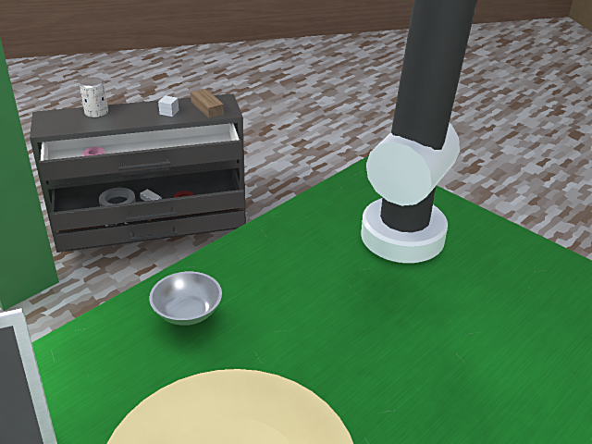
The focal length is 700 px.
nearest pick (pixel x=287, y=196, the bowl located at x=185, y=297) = The bowl located at x=185, y=297.
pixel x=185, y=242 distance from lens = 8.0 ft.
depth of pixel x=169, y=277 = 2.7 ft.
